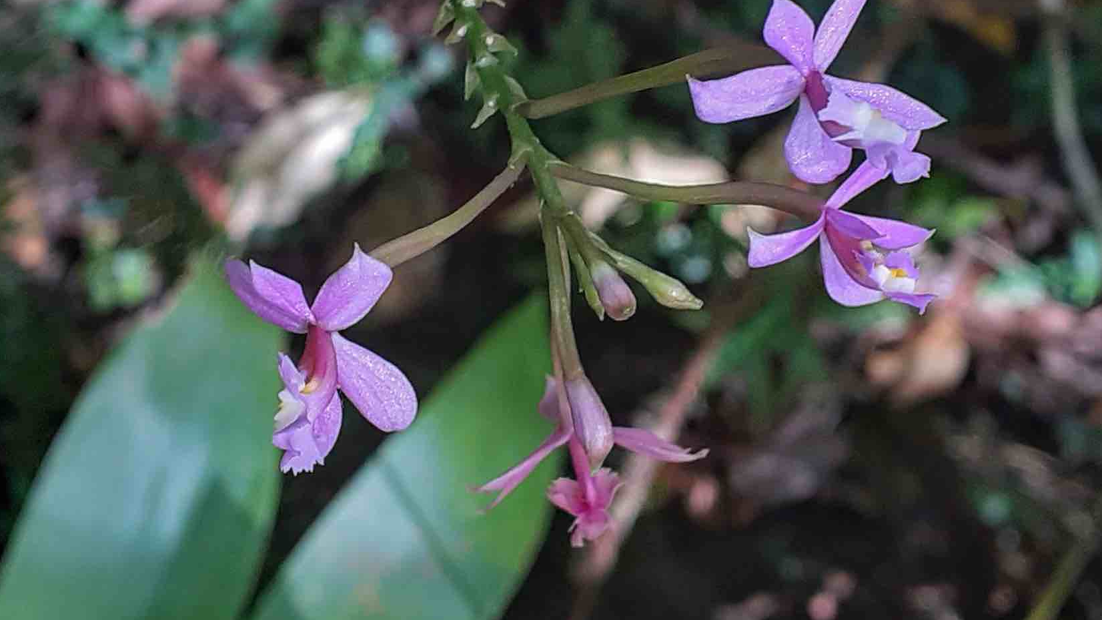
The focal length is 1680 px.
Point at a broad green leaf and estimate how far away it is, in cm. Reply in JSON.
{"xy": [419, 528], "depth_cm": 30.2}
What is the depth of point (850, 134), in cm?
16.1
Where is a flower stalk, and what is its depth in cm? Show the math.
Position in the image: (652, 77)
Endpoints: (520, 113), (773, 52)
Apparent span = √((773 - 520)² + (113 - 52)²) = 260 px
Real span ≈ 2.6 cm
Depth = focal length · real span / apparent span = 1680 · 2.6 / 260 = 16.8 cm
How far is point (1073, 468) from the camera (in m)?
0.40
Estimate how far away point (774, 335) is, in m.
0.36
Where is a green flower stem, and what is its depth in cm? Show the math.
Position in the image: (698, 193)
Endpoints: (547, 167), (820, 205)
Apparent span = √((820 - 547)² + (205 - 167)²) = 276 px
Real span ≈ 2.7 cm
Depth = focal length · real span / apparent span = 1680 · 2.7 / 276 = 16.4 cm
